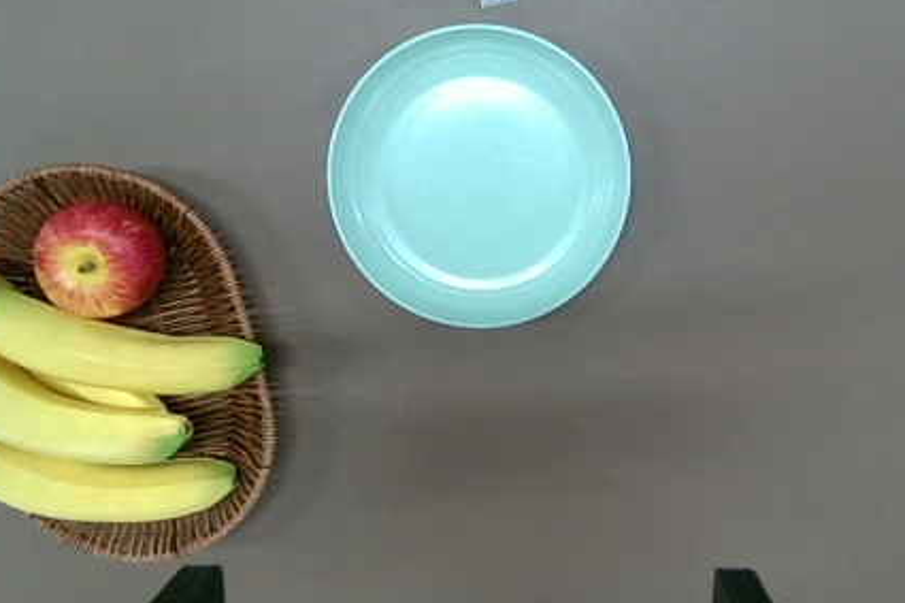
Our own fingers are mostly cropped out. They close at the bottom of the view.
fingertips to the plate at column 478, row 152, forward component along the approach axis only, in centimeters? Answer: 40.0 cm
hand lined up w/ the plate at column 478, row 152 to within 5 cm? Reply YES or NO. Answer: NO
